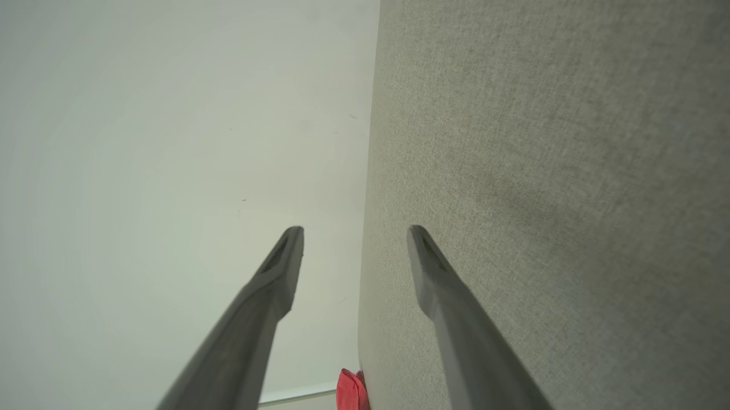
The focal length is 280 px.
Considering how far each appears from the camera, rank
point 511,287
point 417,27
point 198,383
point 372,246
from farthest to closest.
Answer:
point 372,246
point 417,27
point 511,287
point 198,383

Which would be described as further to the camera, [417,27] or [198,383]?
[417,27]

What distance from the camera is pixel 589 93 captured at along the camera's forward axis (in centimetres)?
8.9

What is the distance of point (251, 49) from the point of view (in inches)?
17.99

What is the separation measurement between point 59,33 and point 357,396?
2.561ft

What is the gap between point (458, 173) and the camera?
160 millimetres

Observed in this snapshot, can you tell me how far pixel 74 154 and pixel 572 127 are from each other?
0.733 meters

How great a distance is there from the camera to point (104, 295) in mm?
686

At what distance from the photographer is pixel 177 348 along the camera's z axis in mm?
849

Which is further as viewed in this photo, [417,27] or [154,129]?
[154,129]

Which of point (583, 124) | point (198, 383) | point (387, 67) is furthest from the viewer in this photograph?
point (387, 67)

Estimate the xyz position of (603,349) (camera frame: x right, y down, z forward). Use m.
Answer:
(0.085, 0.052, 0.095)

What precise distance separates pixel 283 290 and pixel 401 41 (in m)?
0.230

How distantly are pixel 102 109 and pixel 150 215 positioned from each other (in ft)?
0.740

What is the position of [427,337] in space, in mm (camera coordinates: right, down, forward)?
(51, 104, 218)

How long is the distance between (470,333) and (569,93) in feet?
0.296

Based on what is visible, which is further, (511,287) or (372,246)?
(372,246)

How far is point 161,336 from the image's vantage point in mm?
809

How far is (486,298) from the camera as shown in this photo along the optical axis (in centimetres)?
14.8

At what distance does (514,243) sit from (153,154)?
0.624m

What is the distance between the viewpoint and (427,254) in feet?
0.293

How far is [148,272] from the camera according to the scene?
671mm

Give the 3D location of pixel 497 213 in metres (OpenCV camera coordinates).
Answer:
(0.065, 0.004, 0.135)
